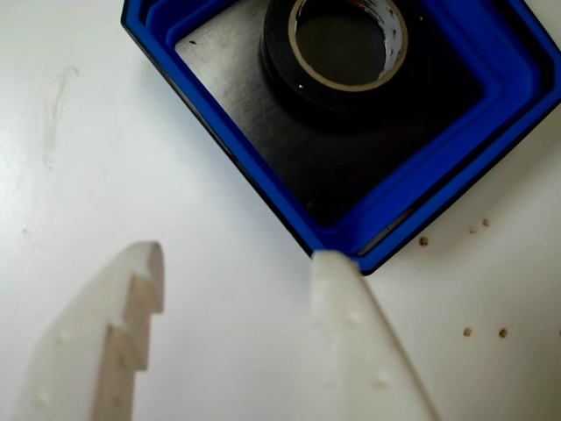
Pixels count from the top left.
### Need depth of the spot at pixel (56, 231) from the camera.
Looking through the camera, the spot at pixel (56, 231) is about 13.6 cm away.

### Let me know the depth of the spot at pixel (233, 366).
The spot at pixel (233, 366) sits 13.6 cm from the camera.

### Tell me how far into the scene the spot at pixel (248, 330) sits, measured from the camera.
The depth of the spot at pixel (248, 330) is 13.5 cm.

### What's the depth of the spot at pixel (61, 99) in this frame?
The spot at pixel (61, 99) has a depth from the camera of 13.8 cm.

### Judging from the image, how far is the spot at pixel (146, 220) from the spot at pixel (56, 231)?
The distance from the spot at pixel (146, 220) to the spot at pixel (56, 231) is 5.9 cm.

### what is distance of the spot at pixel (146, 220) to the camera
The spot at pixel (146, 220) sits 13.6 cm from the camera.

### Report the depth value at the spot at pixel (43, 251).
By my estimate, the spot at pixel (43, 251) is 13.6 cm from the camera.

